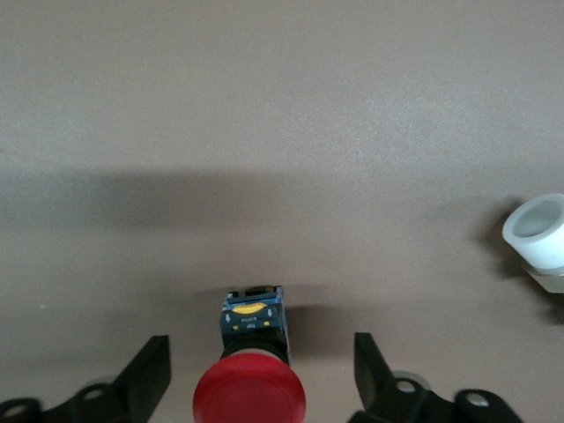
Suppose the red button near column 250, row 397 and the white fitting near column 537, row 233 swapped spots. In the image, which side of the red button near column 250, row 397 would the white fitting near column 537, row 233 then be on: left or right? left
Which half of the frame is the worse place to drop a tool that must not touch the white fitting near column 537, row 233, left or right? right
